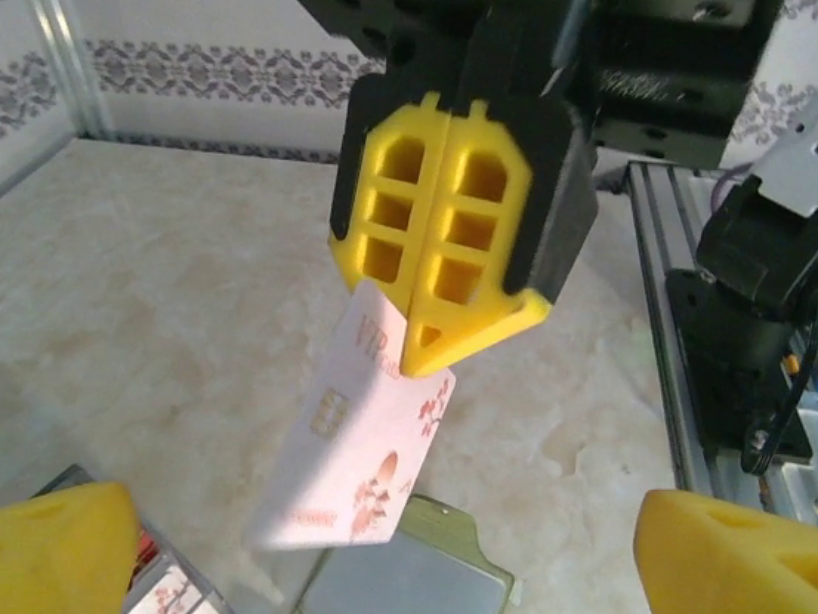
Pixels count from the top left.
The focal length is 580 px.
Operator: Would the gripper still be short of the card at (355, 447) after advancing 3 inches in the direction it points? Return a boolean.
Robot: false
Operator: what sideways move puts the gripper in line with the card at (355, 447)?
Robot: left 0.3 inches
